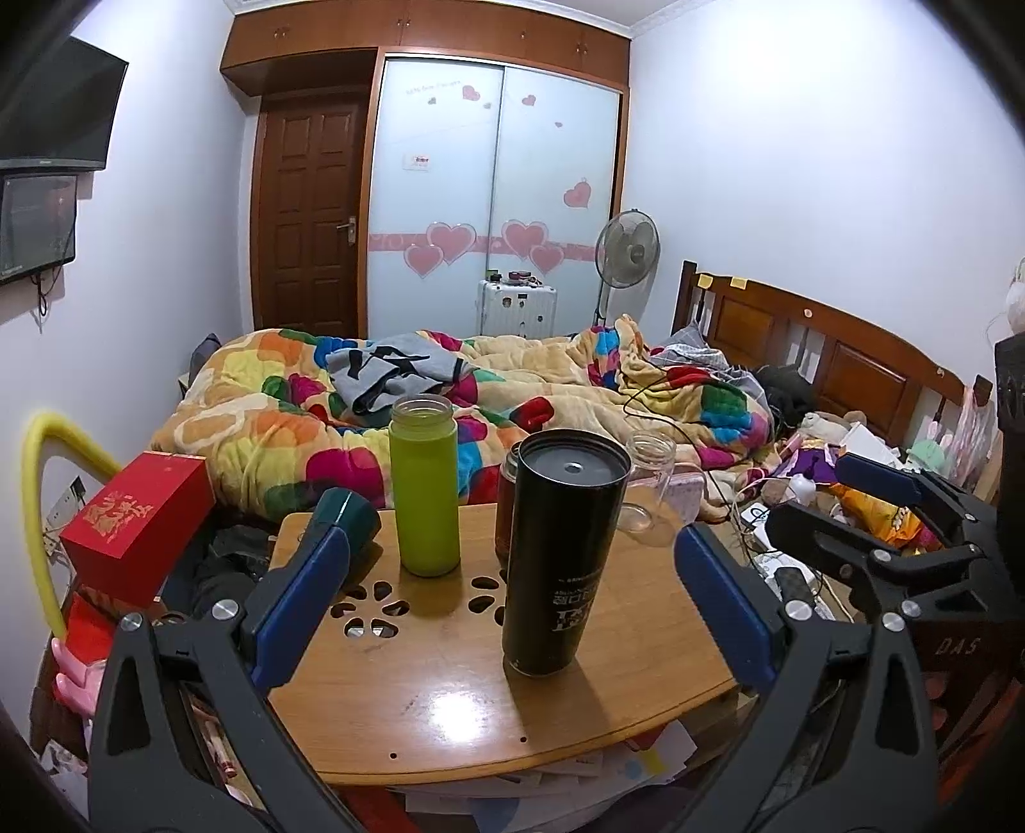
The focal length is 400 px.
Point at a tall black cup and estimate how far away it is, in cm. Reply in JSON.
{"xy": [571, 475], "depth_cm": 20.7}
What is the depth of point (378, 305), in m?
2.153
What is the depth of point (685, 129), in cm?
151.9
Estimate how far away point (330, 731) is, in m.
0.208
